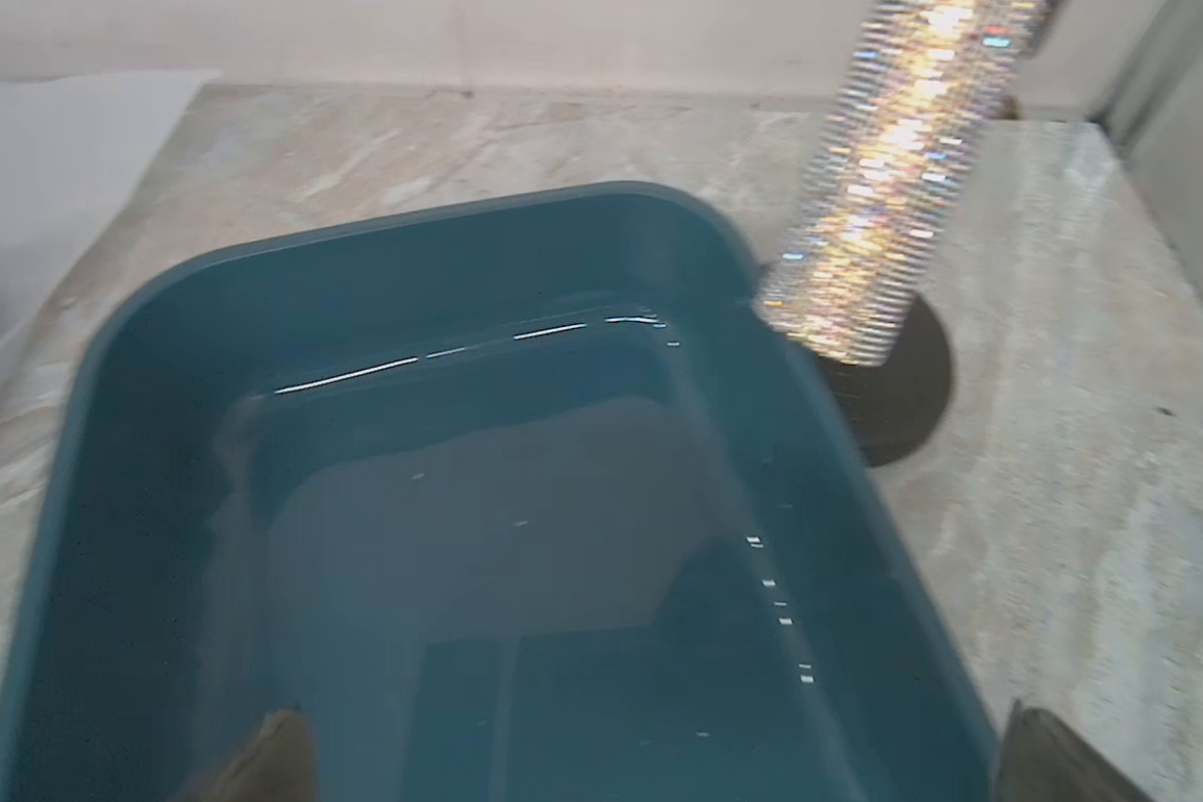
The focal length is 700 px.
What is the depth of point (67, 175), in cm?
39.3
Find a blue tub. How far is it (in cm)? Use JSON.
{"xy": [142, 368], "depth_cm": 26.2}
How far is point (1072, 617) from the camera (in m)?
0.283
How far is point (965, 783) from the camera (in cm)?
19.5
